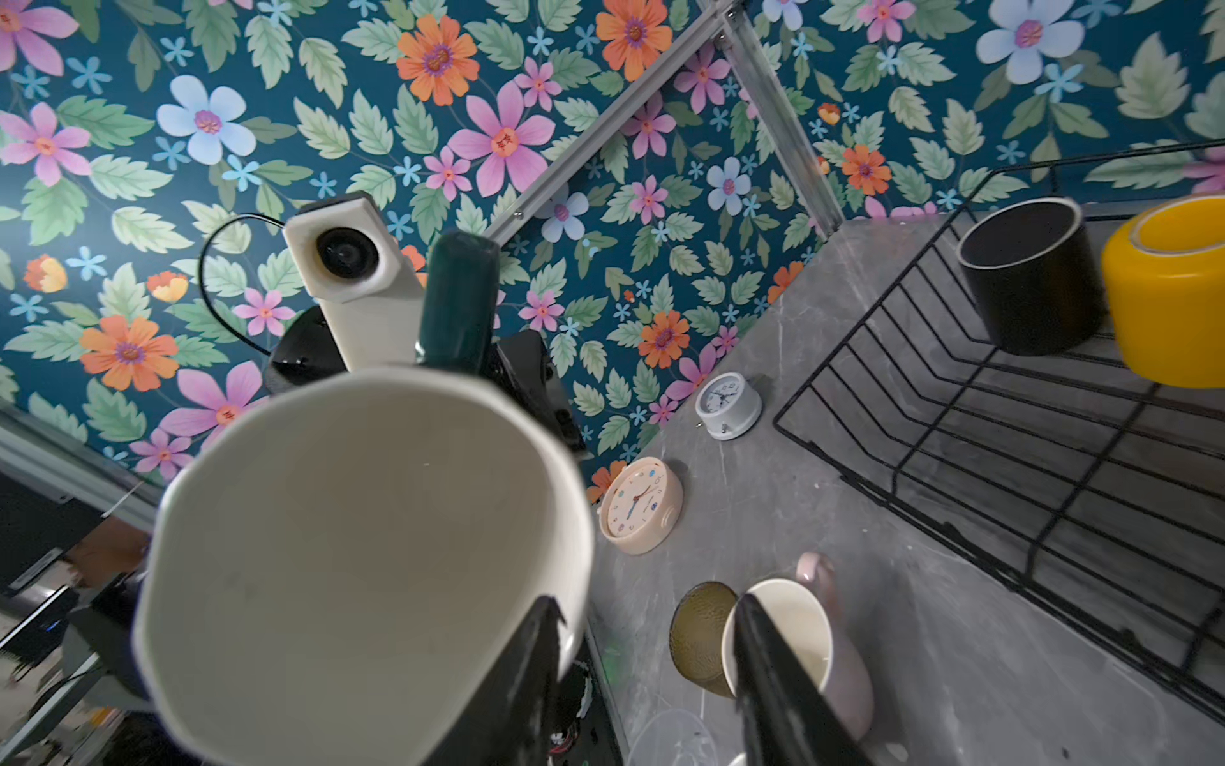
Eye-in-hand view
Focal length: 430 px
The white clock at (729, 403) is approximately 80 millimetres in width.
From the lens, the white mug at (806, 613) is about 314 millimetres away.
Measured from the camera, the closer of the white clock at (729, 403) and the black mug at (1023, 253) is the black mug.
